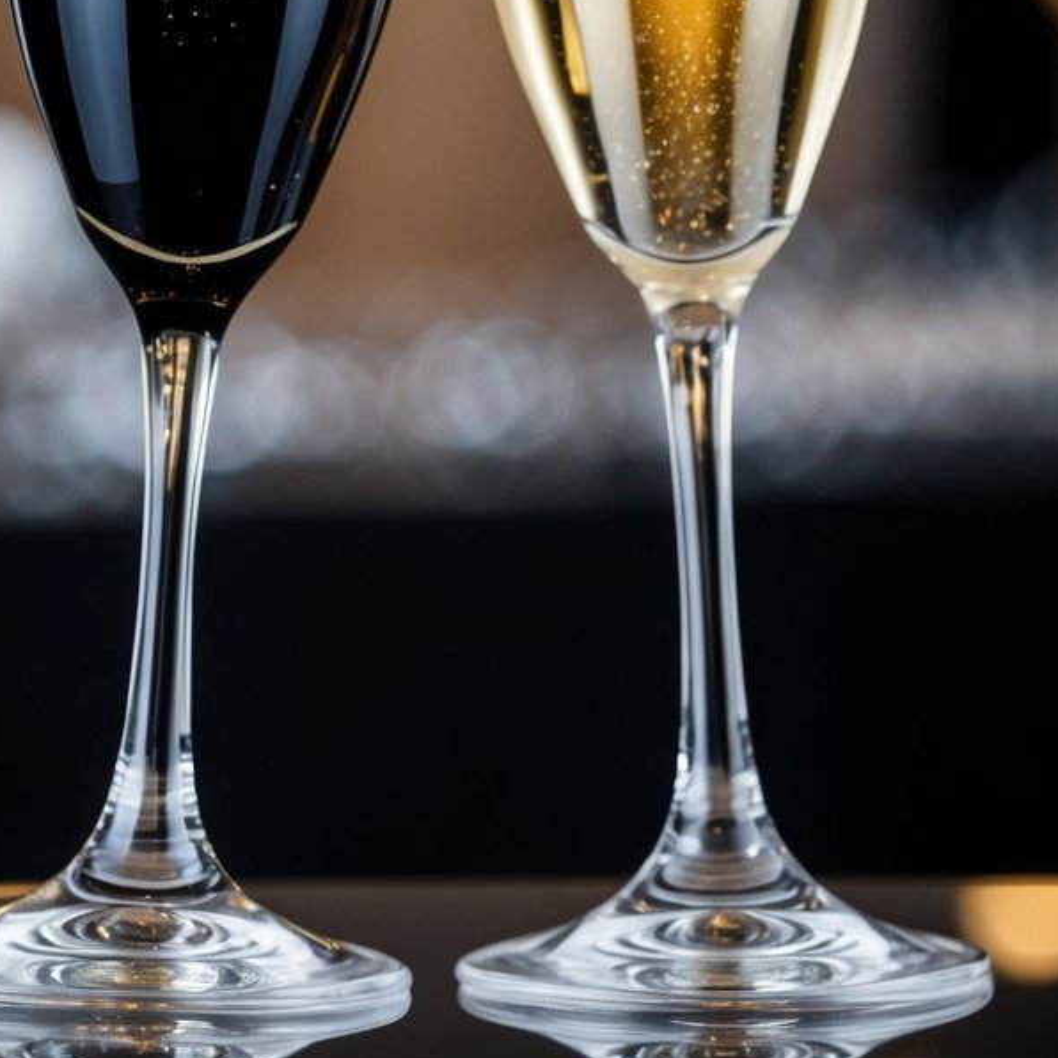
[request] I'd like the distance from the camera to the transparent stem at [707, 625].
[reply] That's 63.7 cm.
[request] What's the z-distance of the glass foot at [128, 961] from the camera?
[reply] Approximately 59.8 cm.
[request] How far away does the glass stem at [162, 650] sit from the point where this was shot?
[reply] Looks like 61.3 cm.
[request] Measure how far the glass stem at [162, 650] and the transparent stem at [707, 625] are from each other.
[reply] Roughly 7.4 cm.
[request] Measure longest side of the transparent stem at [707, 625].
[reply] 7.7 cm end to end.
